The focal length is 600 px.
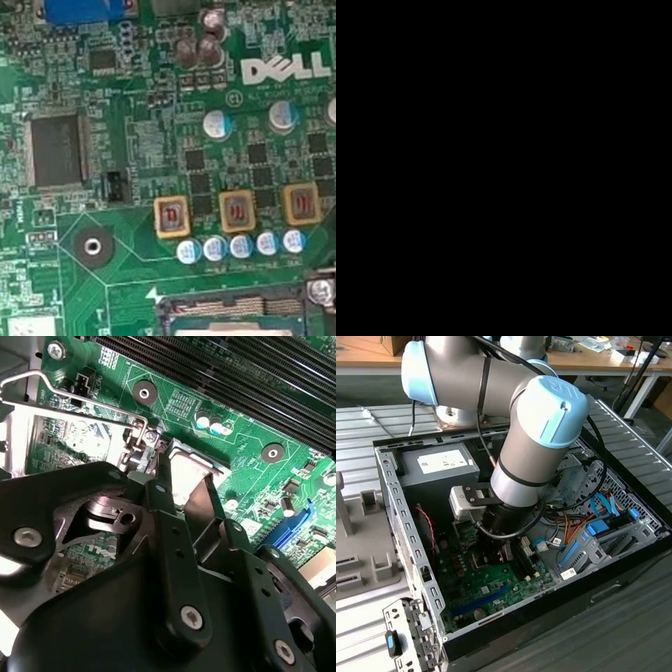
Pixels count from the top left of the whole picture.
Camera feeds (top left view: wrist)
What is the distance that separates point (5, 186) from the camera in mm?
177

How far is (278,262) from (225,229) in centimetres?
1.9

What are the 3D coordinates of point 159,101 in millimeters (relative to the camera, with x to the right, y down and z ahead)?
(-2, -20, 175)

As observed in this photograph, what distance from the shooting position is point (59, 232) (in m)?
0.175

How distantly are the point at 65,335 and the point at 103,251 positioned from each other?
26 millimetres

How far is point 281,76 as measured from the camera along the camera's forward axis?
0.568ft

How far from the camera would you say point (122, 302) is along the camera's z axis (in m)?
0.172

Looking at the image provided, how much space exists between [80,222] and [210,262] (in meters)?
0.039

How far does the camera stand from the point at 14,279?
0.573ft

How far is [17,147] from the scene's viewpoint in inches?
6.99

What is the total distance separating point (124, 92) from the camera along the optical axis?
0.177 meters

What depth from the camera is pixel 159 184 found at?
174 millimetres

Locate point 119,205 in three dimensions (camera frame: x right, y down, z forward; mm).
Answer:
(-13, 11, 171)

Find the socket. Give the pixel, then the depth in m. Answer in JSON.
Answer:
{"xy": [232, 306], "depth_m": 0.166}
